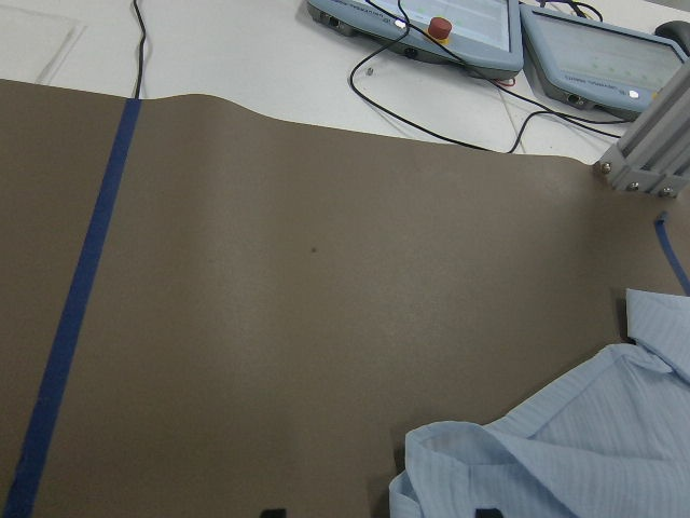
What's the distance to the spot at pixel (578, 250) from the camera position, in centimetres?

35.9 cm

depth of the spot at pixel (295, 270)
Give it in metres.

0.290 m

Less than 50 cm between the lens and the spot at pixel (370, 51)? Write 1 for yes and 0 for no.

0

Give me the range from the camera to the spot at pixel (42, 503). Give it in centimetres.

19.4 cm

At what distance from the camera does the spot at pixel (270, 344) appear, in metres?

0.258 m

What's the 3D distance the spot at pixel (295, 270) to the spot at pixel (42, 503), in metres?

0.158 m

